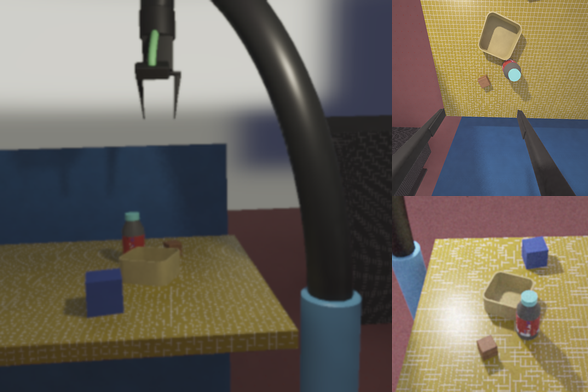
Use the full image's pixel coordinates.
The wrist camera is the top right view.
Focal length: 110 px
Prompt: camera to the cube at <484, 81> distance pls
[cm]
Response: About 36.8 centimeters.

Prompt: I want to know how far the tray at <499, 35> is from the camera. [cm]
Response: About 32.8 centimeters.

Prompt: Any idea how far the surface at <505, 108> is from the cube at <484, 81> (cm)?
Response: About 15.9 centimeters.

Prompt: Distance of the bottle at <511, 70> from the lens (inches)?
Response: About 10.8 inches.

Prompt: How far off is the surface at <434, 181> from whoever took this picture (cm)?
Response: About 214.2 centimeters.

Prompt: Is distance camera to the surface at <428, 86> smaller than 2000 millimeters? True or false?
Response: True.

